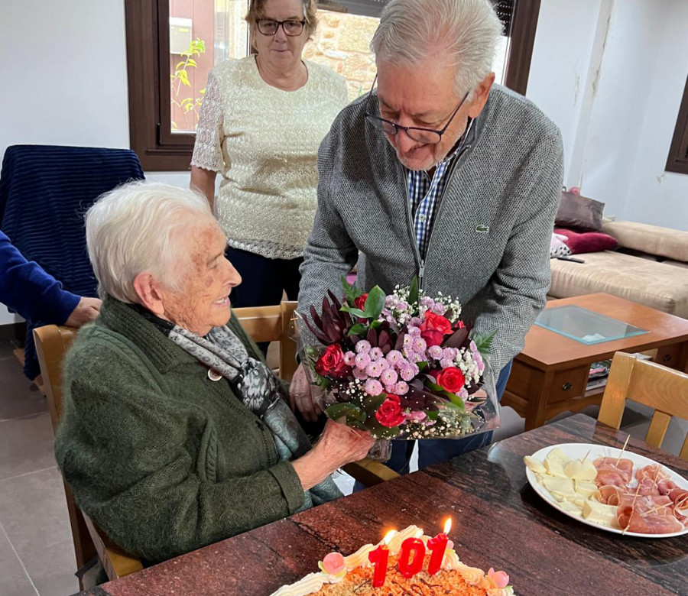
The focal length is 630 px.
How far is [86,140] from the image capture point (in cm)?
351

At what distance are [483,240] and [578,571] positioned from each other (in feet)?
2.34

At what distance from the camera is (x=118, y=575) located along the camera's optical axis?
40.9 inches

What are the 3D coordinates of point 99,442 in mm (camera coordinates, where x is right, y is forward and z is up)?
(-414, 1067, -244)

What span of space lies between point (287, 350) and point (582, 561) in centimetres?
94

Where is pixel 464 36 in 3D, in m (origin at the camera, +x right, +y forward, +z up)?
(0.22, 1.13, 0.47)

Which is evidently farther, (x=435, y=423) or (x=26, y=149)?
(x=26, y=149)

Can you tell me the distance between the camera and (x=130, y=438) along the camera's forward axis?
1046mm

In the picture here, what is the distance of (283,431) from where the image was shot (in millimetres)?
1402

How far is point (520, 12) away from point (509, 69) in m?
0.43

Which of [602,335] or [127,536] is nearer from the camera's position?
[127,536]

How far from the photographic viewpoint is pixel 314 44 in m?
4.35

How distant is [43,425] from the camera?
9.22 feet

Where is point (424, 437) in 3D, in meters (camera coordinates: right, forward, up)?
(0.14, 1.11, -0.24)

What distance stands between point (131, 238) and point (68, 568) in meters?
1.37

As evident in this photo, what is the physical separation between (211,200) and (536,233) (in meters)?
1.40

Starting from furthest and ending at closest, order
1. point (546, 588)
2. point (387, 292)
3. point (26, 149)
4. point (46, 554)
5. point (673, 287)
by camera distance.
point (673, 287)
point (26, 149)
point (46, 554)
point (387, 292)
point (546, 588)

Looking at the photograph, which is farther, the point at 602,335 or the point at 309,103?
the point at 602,335

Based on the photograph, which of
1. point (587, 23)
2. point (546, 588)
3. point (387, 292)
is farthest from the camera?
point (587, 23)

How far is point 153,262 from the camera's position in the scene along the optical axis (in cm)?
119

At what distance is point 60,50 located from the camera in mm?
3299

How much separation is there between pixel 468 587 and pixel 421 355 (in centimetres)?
36

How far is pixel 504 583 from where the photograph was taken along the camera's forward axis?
0.92 metres
